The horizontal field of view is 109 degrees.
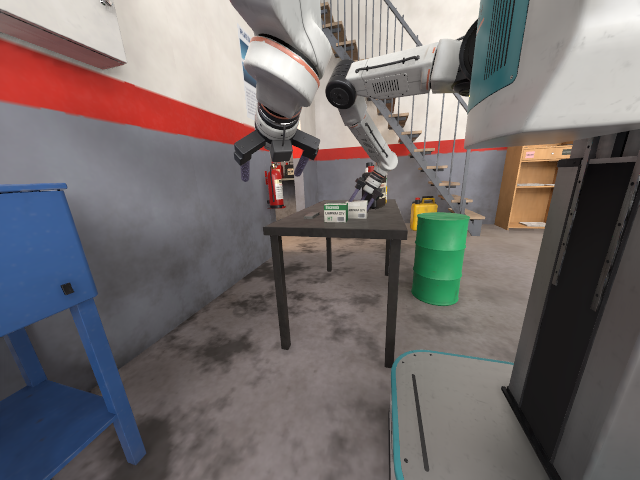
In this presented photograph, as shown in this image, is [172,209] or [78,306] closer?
[78,306]

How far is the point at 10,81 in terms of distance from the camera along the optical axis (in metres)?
0.756

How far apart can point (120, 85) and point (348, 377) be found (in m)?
1.707

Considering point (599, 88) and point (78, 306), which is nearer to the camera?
point (599, 88)

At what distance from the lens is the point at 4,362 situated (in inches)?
30.12

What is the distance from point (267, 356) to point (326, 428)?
0.451 metres

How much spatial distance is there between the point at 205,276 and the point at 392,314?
1.306 meters

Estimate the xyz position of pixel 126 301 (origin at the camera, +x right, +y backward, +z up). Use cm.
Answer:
(-95.8, -112.6, -30.4)

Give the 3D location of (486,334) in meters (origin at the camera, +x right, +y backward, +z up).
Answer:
(0.906, -1.238, -0.514)

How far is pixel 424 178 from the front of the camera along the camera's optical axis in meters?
3.789

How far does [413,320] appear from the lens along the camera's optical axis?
1380 millimetres

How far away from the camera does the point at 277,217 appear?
4.699 metres

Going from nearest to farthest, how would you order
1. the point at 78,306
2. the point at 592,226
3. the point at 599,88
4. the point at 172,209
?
the point at 599,88, the point at 592,226, the point at 78,306, the point at 172,209

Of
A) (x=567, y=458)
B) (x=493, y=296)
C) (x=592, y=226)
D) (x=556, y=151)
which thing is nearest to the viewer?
(x=592, y=226)

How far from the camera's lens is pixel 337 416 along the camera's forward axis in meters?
0.847

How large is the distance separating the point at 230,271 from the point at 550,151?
13.515 ft

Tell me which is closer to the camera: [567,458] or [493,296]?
[567,458]

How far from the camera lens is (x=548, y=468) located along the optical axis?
0.468 metres

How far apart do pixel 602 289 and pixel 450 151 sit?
12.754 ft

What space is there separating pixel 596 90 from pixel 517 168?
3.802 m

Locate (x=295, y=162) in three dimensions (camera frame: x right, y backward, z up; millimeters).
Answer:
(-375, -3481, 1186)

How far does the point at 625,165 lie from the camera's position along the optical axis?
0.343 meters

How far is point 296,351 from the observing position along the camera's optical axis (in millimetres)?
1172
